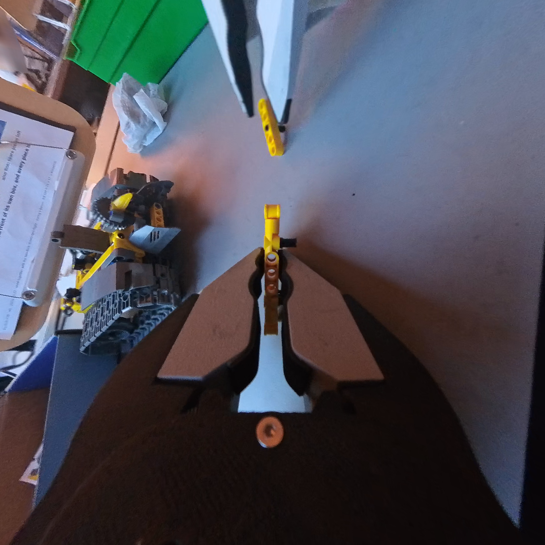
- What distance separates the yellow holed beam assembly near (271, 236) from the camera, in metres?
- 0.116 m
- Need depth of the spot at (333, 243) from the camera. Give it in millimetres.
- 136 mm
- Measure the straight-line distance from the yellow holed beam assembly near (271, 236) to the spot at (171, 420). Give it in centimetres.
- 8.5 cm
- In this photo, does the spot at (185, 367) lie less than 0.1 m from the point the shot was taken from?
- Yes
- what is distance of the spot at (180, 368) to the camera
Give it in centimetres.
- 6.7 cm
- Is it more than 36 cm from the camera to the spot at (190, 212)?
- No
